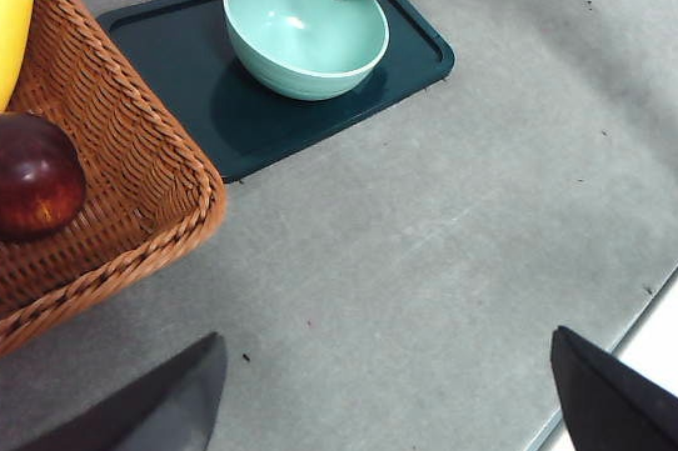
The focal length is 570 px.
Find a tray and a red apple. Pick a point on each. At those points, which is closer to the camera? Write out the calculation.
Tray: at (247, 126), depth ≈ 41.4 cm
Red apple: at (33, 174), depth ≈ 28.2 cm
Comparison: 28.2 < 41.4
Closer: red apple
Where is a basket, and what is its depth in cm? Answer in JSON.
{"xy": [154, 205], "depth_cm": 34.1}
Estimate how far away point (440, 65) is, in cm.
51.2
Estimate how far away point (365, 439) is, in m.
0.334
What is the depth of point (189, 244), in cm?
29.6
